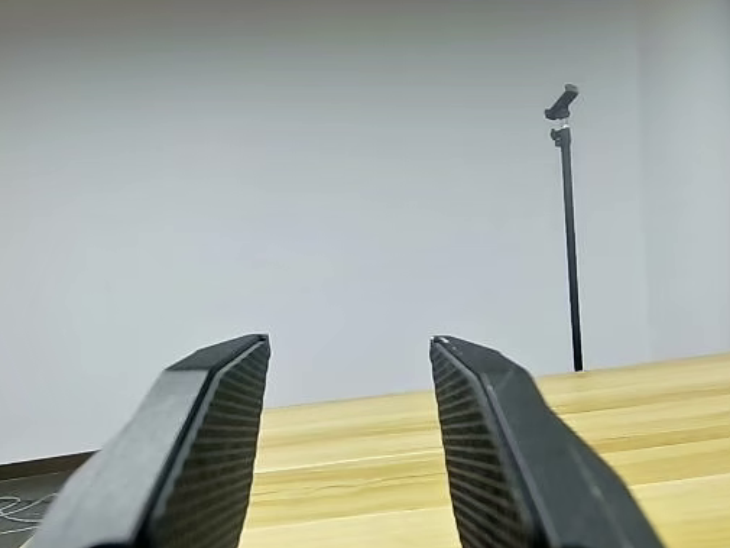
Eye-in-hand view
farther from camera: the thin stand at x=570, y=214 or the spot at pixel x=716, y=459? the thin stand at x=570, y=214
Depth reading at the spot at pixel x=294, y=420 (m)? 0.813 metres
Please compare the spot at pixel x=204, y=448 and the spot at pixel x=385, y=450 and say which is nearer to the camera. the spot at pixel x=204, y=448
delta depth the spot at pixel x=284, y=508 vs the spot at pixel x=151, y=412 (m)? 0.437 metres
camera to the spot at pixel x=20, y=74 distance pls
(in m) 2.260 metres
